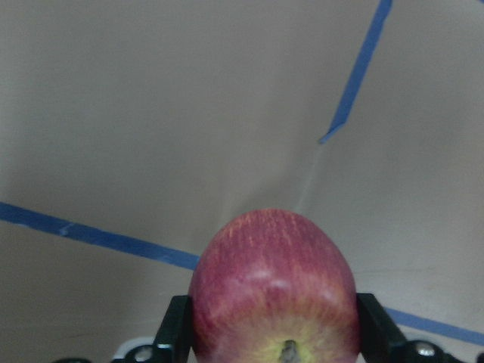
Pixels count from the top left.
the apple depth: 13 cm.
